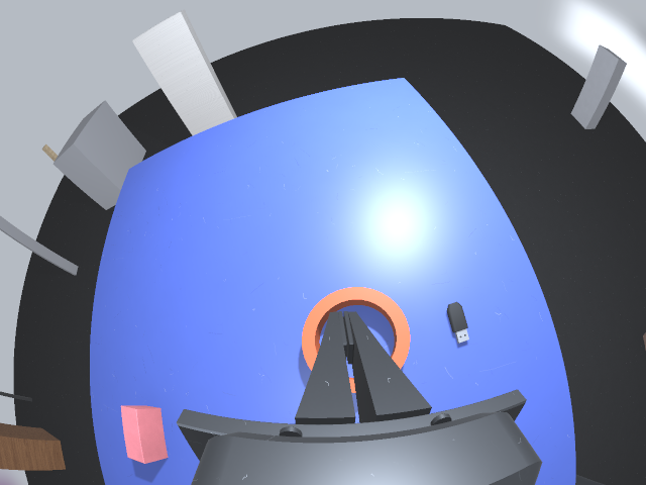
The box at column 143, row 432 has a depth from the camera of 18.5 cm.
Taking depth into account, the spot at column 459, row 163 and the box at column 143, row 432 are 54.5 cm apart.
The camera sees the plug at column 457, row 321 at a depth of 22.3 cm.
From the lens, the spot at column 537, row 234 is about 105.3 cm away.
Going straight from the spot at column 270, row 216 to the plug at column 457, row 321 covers 25.9 cm.
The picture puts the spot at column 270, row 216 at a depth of 33.1 cm.
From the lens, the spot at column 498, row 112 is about 152.3 cm away.
